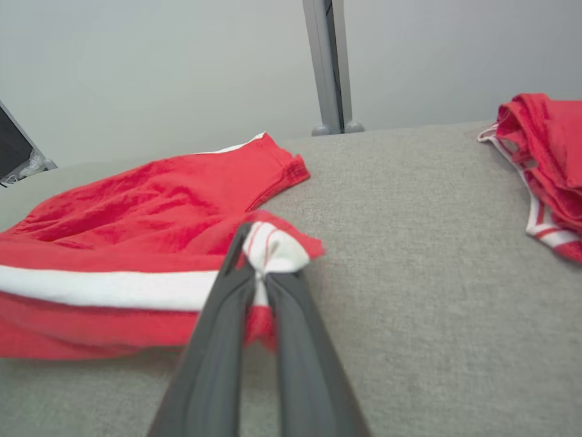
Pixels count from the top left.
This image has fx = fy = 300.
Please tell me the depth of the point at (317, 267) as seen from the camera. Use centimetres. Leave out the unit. 20.4
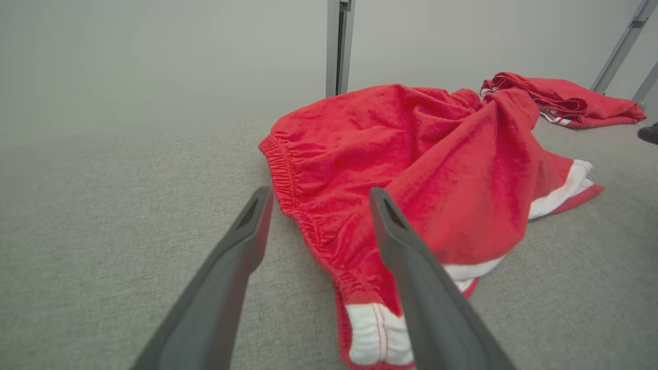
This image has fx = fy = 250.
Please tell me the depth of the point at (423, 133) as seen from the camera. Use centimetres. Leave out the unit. 22.9
